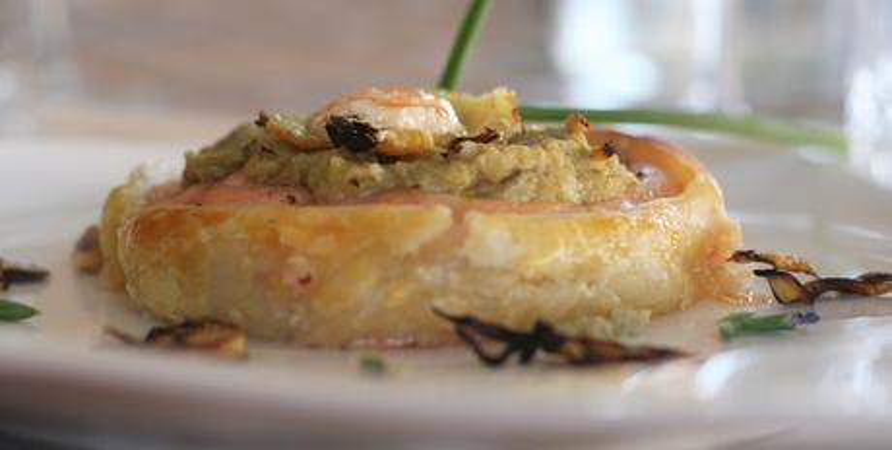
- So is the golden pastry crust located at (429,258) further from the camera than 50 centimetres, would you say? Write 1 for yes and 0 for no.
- 0
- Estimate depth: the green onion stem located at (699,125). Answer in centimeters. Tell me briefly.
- About 48.1 centimetres from the camera.
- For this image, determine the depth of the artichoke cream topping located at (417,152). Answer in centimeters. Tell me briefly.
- Roughly 34.9 centimetres from the viewpoint.
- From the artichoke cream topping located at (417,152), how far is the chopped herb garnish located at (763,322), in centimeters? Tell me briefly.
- approx 5.9 centimetres
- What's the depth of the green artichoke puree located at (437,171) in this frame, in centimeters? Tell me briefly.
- Somewhere near 34.6 centimetres.
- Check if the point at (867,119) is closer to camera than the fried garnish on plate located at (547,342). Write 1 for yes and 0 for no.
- 0
